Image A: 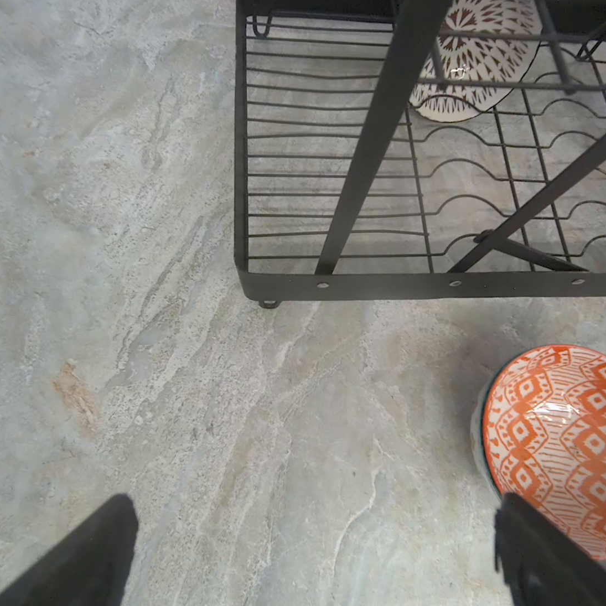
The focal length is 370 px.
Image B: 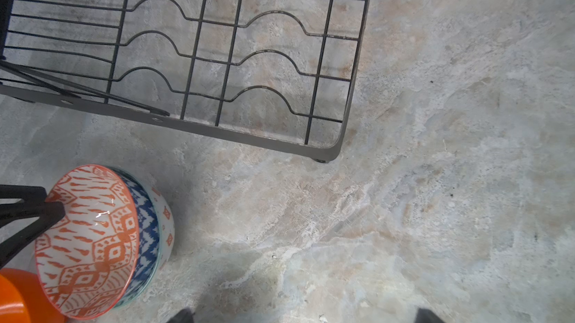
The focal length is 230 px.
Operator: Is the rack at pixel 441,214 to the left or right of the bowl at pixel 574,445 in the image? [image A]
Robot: left
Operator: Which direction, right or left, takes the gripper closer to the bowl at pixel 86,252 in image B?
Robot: left
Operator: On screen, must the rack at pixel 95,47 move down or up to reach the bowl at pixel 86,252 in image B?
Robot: down
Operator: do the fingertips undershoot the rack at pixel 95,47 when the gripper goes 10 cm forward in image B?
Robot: yes
